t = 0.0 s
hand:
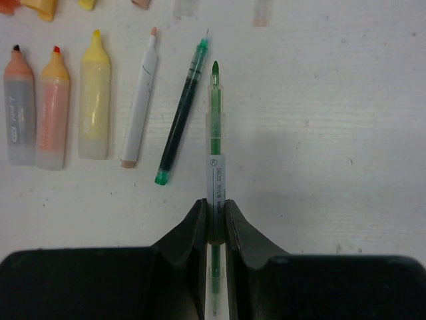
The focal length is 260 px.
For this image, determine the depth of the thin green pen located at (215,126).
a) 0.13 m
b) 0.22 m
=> a
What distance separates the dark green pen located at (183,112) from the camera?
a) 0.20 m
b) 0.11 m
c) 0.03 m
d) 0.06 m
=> a
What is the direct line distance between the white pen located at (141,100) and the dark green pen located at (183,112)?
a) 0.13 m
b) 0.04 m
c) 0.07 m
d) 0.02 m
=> b
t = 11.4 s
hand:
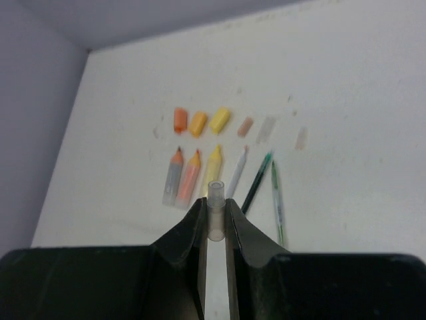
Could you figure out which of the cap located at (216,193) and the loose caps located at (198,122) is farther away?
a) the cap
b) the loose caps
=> b
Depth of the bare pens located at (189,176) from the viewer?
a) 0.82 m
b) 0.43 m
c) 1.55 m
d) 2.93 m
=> b
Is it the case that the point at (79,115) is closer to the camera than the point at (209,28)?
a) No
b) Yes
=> a
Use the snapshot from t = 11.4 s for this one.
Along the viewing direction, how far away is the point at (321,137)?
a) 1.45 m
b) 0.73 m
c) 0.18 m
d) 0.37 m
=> d
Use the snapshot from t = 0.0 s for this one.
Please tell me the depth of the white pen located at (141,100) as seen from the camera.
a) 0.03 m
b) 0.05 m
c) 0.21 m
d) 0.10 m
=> c
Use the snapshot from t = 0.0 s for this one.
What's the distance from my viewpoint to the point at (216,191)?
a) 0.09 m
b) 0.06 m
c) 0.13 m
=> c
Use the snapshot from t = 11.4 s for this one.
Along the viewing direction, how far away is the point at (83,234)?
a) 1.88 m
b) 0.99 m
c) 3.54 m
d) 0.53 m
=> d
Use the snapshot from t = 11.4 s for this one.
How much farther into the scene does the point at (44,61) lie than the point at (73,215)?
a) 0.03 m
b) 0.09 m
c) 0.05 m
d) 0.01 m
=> b
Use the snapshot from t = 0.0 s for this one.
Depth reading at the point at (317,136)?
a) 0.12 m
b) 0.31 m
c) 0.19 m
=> c
